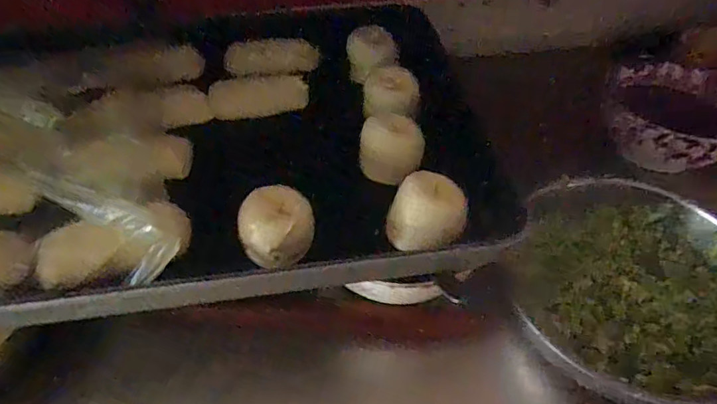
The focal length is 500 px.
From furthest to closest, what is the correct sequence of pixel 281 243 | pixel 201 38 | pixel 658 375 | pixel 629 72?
pixel 629 72 > pixel 201 38 > pixel 658 375 > pixel 281 243

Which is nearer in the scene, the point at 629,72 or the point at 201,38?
the point at 201,38

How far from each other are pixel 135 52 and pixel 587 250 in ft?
1.664

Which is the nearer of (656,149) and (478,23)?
(656,149)

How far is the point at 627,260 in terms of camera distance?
1.702 feet

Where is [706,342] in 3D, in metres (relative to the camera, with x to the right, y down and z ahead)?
(0.306, 0.123, 0.442)

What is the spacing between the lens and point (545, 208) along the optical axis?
0.516 m

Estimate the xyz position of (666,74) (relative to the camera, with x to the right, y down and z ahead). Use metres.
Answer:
(0.422, -0.175, 0.687)

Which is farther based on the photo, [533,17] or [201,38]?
[533,17]

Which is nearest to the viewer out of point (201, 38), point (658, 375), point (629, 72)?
point (658, 375)

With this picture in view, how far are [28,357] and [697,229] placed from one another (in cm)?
61.4

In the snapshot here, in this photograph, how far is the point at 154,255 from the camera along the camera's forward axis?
362 mm

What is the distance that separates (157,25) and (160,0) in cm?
2.5

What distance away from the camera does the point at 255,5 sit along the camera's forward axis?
0.594 metres

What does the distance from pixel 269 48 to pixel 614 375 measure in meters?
0.511

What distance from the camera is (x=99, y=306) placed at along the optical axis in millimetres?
367

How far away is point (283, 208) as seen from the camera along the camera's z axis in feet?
1.215

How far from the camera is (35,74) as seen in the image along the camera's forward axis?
490 millimetres

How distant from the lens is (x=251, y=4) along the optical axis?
1.943ft

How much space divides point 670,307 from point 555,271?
0.339ft

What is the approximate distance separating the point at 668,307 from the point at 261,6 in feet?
1.766

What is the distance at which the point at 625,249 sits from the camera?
520mm

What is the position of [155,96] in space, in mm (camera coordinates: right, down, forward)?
(-215, -112, 531)
